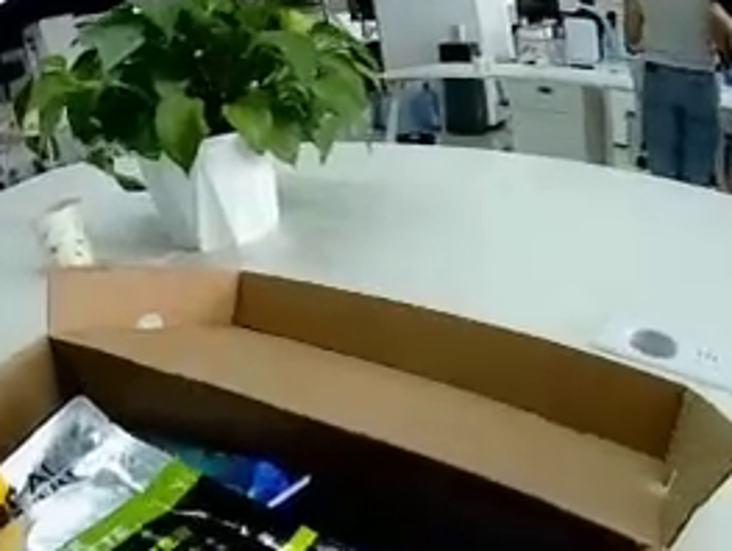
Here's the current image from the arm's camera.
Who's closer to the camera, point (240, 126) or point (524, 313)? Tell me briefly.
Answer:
The closer one is point (524, 313).
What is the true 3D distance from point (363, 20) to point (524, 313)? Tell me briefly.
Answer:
Looks like 5.70 m.
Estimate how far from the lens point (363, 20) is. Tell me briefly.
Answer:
I'd say 5.54 m.
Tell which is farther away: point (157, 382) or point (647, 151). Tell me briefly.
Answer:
Point (647, 151), by depth.
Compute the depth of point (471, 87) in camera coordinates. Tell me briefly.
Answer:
About 4.43 m from the camera.
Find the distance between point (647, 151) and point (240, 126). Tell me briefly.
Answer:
Around 2.47 m, point to point.
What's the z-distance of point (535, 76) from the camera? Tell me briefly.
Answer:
Roughly 2.92 m.
